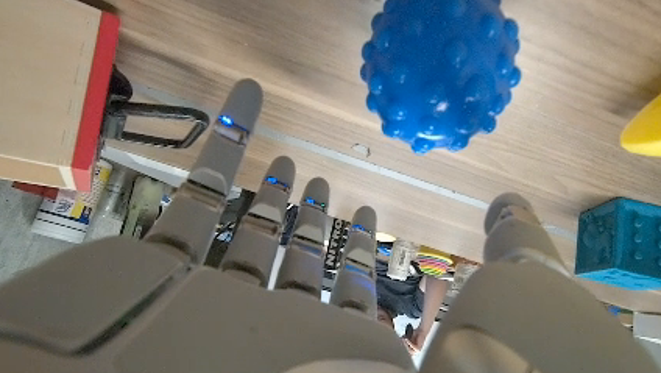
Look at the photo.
### Which of pixel (x=388, y=77) and pixel (x=353, y=81) is the camera farther from? Reply in plain English.
Looking at pixel (x=388, y=77) and pixel (x=353, y=81), the one further back is pixel (x=353, y=81).

### How far back from the lens is the ball at (x=441, y=58)? Reply in plain English.
The range from the camera to the ball at (x=441, y=58) is 11.3cm.

### Of pixel (x=409, y=60) and pixel (x=619, y=161), which has the smaller depth? Reply in plain English.
From the camera's viewpoint, the closer of pixel (x=409, y=60) and pixel (x=619, y=161) is pixel (x=409, y=60).

### Can you tell how far pixel (x=11, y=47) is from the camera? Reply in plain English.
In camera coordinates, pixel (x=11, y=47) has a depth of 20.1cm.

### Roughly how far is pixel (x=421, y=10) from the ball at (x=441, y=58) in the actual scene? Reply in plain English.
The real-world distance between pixel (x=421, y=10) and the ball at (x=441, y=58) is approximately 1.7cm.

### Of pixel (x=618, y=283) and pixel (x=421, y=10), is the latter farther from the camera?
No

